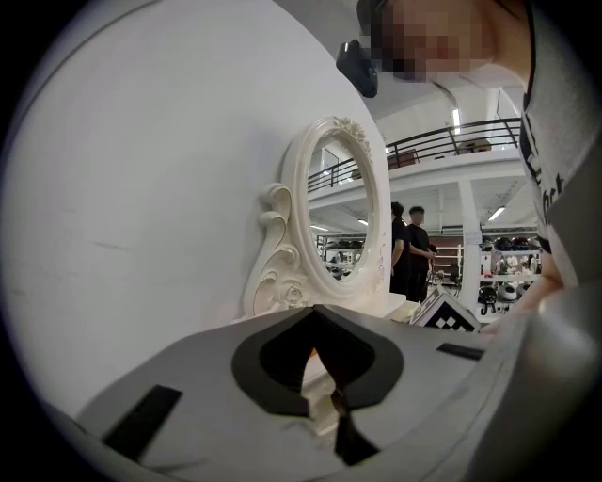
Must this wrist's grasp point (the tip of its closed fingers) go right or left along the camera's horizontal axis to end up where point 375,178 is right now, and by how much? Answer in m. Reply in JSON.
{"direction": "right", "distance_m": 0.336}

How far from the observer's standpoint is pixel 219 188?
0.739ft

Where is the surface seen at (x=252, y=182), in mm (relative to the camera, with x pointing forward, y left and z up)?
(265, 106, 120)

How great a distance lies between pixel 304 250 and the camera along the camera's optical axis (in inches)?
13.32

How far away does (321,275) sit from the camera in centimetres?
39.1

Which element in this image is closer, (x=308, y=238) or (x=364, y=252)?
(x=308, y=238)

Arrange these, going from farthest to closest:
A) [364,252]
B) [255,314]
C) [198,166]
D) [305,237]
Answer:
[364,252]
[305,237]
[255,314]
[198,166]

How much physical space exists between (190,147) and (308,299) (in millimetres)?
428

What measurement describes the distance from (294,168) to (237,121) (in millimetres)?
164

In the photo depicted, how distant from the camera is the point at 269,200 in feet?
0.93

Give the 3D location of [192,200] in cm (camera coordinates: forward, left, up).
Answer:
(19.6, 18.8, 6.9)

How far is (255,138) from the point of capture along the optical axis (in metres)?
0.26

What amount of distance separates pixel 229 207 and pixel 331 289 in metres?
0.35

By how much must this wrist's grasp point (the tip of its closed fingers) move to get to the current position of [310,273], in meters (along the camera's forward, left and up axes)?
(0.255, -0.007, -0.031)

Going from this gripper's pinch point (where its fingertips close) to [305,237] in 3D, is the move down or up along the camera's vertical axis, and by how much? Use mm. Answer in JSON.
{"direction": "up", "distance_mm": 62}

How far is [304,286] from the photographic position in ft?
1.18

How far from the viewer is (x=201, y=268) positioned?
0.21 meters

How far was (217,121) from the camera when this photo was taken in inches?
8.07

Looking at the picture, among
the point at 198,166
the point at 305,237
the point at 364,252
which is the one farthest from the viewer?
the point at 364,252

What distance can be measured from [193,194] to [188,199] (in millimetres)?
11

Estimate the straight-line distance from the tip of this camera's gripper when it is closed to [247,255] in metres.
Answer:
0.20

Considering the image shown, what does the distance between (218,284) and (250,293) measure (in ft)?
0.21

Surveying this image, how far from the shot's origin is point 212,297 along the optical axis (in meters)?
0.22

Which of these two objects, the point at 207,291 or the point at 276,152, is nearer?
the point at 207,291

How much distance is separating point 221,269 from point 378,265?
62.9 cm

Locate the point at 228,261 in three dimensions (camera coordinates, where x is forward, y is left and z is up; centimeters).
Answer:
(24.0, 14.1, -3.6)
